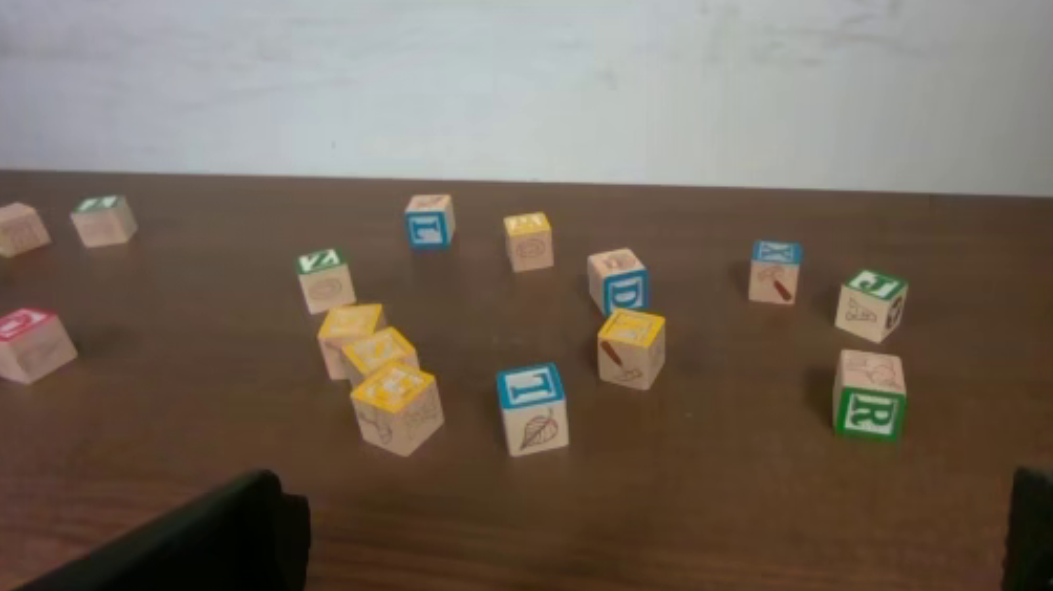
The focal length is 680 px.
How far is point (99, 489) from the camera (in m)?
0.323
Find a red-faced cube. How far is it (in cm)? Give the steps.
Position in the image: (24, 342)
Edges: (9, 315), (42, 376)
Size in pixels = √((42 - 9)² + (376 - 315)²) = 69 px
Real size ≈ 4.0 cm
Distance = focal length · real size / size in pixels = 680 · 4.0 / 69 = 39.4 cm
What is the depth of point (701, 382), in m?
0.383
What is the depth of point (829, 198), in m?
0.600
